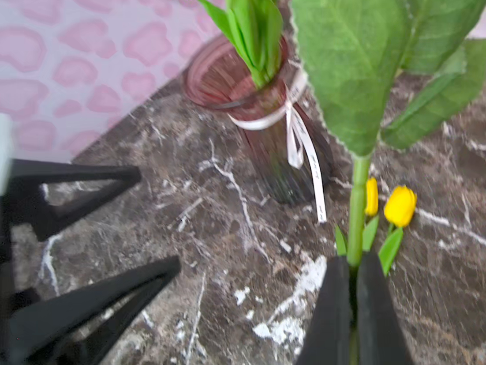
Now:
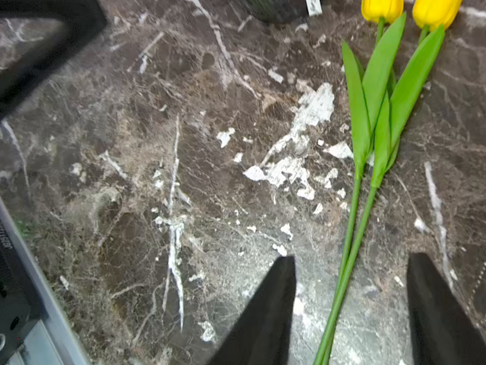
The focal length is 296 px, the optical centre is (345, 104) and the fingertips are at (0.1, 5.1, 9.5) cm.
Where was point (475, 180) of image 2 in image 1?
[424, 348]
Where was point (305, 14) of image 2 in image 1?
[311, 200]
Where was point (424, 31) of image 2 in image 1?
[391, 225]
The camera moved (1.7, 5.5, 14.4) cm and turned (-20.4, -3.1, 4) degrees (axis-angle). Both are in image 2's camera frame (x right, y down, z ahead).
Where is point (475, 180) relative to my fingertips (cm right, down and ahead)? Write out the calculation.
Same point in image 1: (424, 348)
Lens distortion: small
With the camera's turn undone = (424, 348) rotated by (20.4, 3.1, -4) degrees = (436, 204)
Parallax in x = 436 − 475 = -39 px
Pixels from centre = 436 − 345 = 91 px
Depth = (focal length × move right − pixels from centre × move ahead) ÷ parallax = (296 × 1.7 − 91 × 14.4) ÷ (-39) = (503.2 − 1310.4) ÷ (-39) = -807.2 ÷ (-39) = 20.7 cm
Right of the camera ≈ 9.1 cm
Down from the camera ≈ 5.0 cm
From the fingertips = (right, down, depth) − fingertips = (9.1, 5.0, 20.7) − (0.1, 5.1, 9.5) = (9.0, -0.1, 11.2) cm
Between the fingers? no
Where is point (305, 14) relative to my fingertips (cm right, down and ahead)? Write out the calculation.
Same point in image 1: (311, 200)
Lens distortion: small, but non-square pixels can throw off triangulation
Depth ≈ 28.2 cm
Right of the camera ≈ -3.8 cm
Down from the camera ≈ -8.0 cm
From the fingertips = (right, down, depth) − fingertips = (-3.8, -8.0, 28.2) − (0.1, 5.1, 9.5) = (-3.9, -13.1, 18.7) cm
Between the fingers? no
